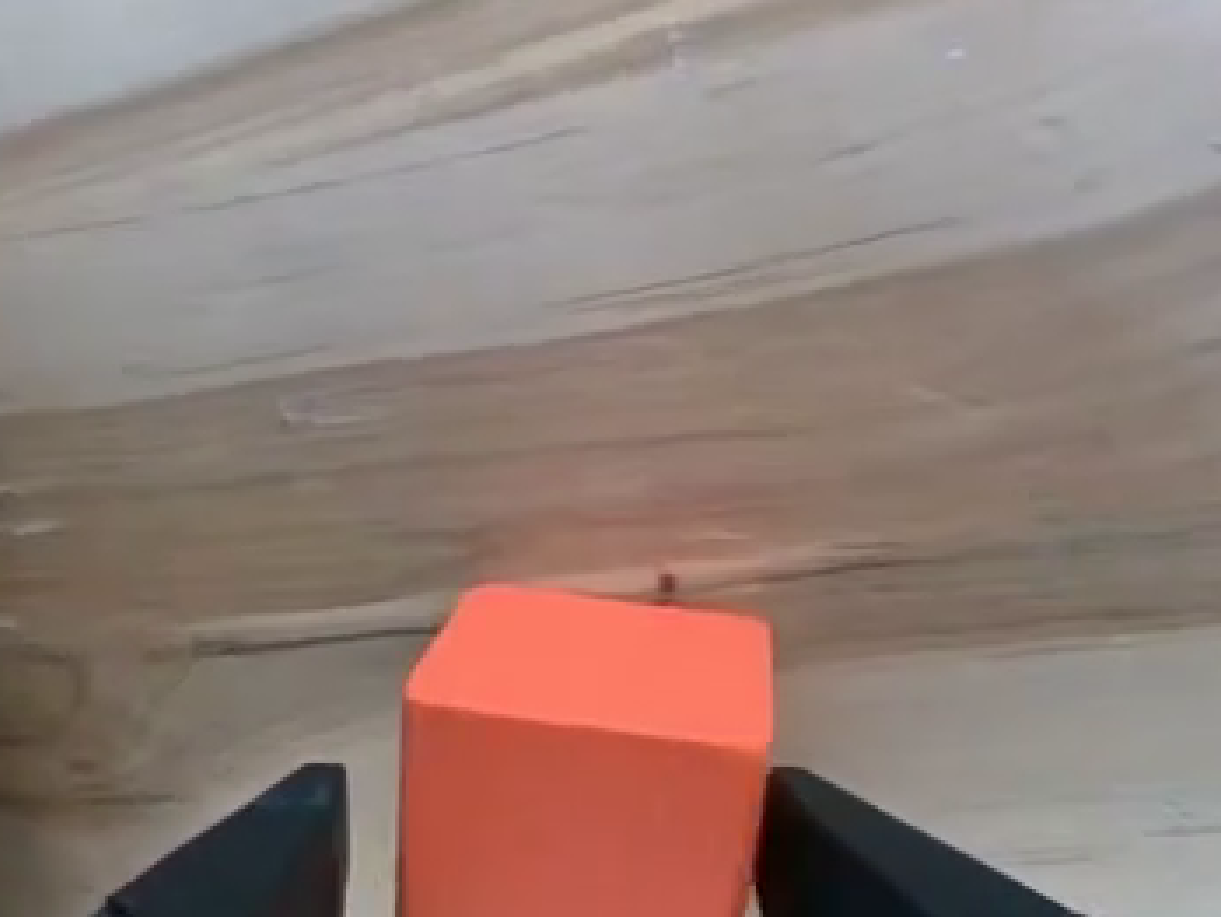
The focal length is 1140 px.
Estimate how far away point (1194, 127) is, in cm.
9.2
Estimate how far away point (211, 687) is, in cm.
13.5
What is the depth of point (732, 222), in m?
0.103
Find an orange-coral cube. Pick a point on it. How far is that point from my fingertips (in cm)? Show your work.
Where the fingertips would meet: at (571, 825), depth ≈ 11.0 cm
Orange-coral cube: at (586, 810), depth ≈ 9.5 cm
Ahead = object depth - fingertip depth = 9.5 - 11.0 = -1.5 cm
Right of the fingertips ≈ 0.0 cm
Down from the fingertips ≈ -0.4 cm
Straight-line distance = √(ahead² + right² + down²) = √((-1.5)² + 0.0² + (-0.4)²) = 1.6 cm
